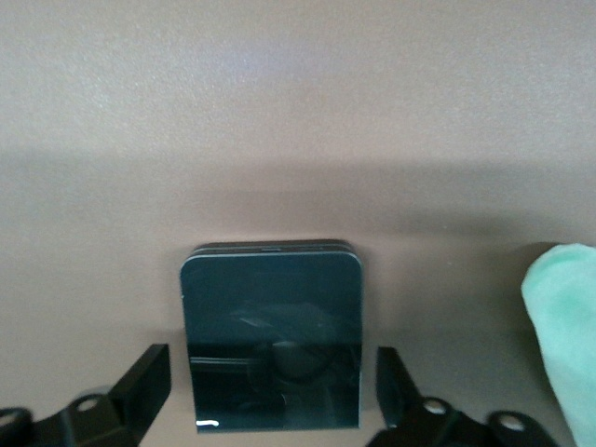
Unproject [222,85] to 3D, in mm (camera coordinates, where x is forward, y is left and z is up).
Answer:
(139, 30, 54)

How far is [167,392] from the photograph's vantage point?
0.481ft

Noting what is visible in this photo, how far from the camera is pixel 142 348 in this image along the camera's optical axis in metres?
0.162

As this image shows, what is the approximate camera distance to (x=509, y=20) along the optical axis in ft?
0.440

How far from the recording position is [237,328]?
5.73 inches

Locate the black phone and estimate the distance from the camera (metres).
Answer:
(273, 317), 0.145 metres

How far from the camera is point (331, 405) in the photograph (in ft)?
0.503

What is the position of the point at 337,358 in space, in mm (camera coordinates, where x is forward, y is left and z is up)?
(149, -15, -55)

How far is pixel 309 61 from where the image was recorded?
0.137 m

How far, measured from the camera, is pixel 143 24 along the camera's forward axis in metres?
0.134

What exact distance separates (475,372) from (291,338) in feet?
0.294

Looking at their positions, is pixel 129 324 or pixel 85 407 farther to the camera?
pixel 129 324

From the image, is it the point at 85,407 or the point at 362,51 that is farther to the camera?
the point at 362,51

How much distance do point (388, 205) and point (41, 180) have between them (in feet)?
0.468

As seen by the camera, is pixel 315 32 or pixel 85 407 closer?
pixel 85 407

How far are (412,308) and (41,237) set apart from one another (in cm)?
16.1

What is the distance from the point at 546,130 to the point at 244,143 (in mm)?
120

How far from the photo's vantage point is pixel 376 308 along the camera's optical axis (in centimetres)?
15.8
